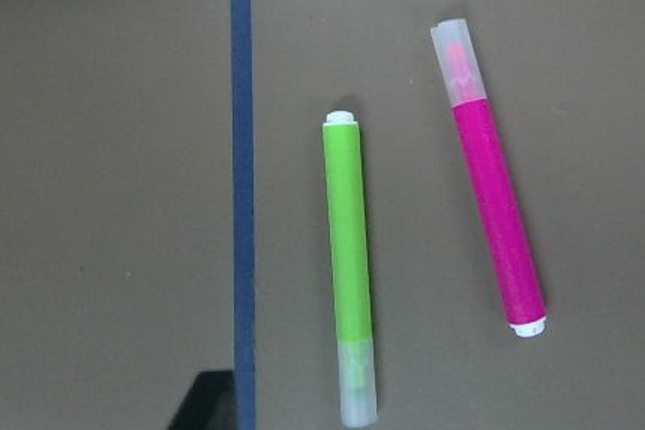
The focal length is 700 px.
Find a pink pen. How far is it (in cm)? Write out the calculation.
Position in the image: (521, 291)
Endpoints: (448, 20), (532, 335)
Span in the image = √((532 - 448)² + (335 - 20)²) = 326 px
Actual span ≈ 13.3 cm
Distance = focal length · actual span / span in the image = 700 · 13.3 / 326 = 28.6 cm
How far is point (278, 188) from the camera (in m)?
0.315
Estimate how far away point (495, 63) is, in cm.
29.8
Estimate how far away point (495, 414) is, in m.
0.292
